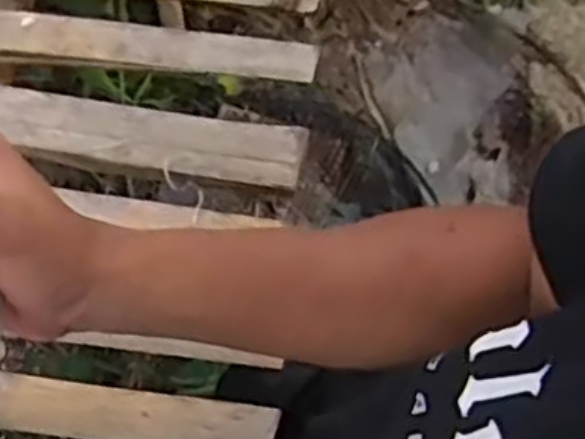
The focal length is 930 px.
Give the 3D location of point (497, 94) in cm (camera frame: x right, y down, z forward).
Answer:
(33.3, -20.2, 157.2)

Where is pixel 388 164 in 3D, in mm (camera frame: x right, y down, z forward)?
(145, -82, 1447)

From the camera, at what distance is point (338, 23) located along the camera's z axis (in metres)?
1.570

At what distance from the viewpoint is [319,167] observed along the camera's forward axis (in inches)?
55.44

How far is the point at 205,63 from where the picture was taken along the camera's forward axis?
2.143ft

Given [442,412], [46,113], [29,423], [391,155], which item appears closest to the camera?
[442,412]

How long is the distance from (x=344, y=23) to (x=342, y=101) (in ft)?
0.498

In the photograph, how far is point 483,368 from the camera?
32.5 cm

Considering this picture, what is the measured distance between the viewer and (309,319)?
1.439 ft

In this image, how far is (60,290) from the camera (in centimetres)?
39.7

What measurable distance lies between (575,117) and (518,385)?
1319mm

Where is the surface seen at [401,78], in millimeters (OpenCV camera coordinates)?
(177, -229, 1556)

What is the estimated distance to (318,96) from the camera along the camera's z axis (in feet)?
4.773

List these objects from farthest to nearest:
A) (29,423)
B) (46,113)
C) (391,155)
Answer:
(391,155) > (46,113) > (29,423)

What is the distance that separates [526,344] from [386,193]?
1138mm

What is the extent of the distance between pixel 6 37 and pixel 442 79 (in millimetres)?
1014

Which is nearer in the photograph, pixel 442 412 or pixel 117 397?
pixel 442 412

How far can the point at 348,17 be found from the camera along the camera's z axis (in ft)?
5.156

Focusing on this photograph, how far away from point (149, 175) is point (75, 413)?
0.167 metres

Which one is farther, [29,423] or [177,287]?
[29,423]

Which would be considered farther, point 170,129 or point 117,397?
point 170,129

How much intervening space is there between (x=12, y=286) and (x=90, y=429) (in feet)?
0.631

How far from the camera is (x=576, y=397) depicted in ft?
0.881
